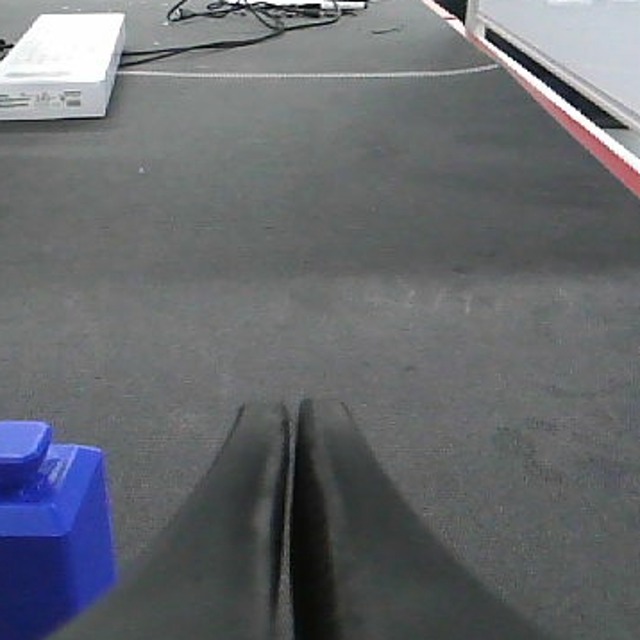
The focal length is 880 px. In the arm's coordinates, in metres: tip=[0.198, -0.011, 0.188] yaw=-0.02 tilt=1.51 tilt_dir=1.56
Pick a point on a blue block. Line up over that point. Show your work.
Blue block: at (22, 528)
Spot straight below the gripper: (296, 465)
Gap right in the picture ≈ -0.081 m
Gap up in the picture ≈ 0.116 m (measured in the arm's xy plane; from this camera angle, the point appears below the landing spot)
Picture right, in the arm's axes = (cos(yaw), sin(yaw)) = (cos(-0.02), sin(-0.02)) = (1.000, -0.020)
Picture up, in the arm's axes = (-sin(yaw), cos(yaw)) = (0.020, 1.000)
Move = gap right × picture right + gap up × picture up = -0.081 × (1.000, -0.020) + 0.116 × (0.020, 1.000) = (-0.079, 0.118) m
New position = tip + move = (0.198, -0.011) + (-0.079, 0.118) = (0.119, 0.107) m
Length of the move = √((-0.079)² + 0.118²) = 0.142 m
Lined up already (within 0.02 m)? 0.142 ≥ 0.02, so no
